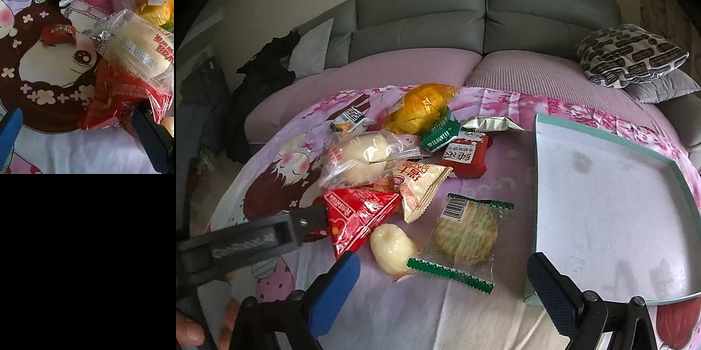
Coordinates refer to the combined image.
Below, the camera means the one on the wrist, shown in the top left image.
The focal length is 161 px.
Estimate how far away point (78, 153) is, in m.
0.126
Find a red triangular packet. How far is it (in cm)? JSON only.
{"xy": [119, 95], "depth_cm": 11.0}
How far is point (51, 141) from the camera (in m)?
0.126
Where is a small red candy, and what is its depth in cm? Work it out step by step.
Pixel: (59, 35)
Endpoints: (40, 35), (75, 34)
Span in the image = sqrt((75 - 40)**2 + (35 - 34)**2) = 35 px
Real span ~ 4.0 cm
Distance = focal length * real span / span in the image = 161 * 4.0 / 35 = 18.4 cm
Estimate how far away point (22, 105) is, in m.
0.136
